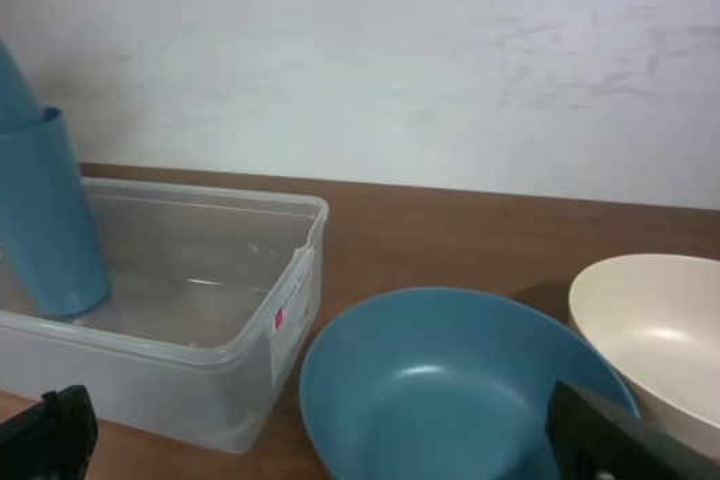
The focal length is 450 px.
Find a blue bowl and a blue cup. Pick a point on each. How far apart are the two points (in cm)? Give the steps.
Blue bowl: at (438, 363), depth ≈ 31.2 cm
Blue cup: at (15, 167), depth ≈ 32.2 cm
Offset across the image ≈ 33.4 cm
Depth offset = 32.2 - 31.2 = 1.0 cm
Total distance = √(offset across the image² + depth offset²) = √(33.4² + 1.0²) = 33.4 cm
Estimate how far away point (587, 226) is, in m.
0.504
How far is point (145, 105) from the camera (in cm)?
68.4
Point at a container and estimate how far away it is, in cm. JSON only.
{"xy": [181, 351], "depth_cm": 22.6}
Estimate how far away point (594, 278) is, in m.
0.315
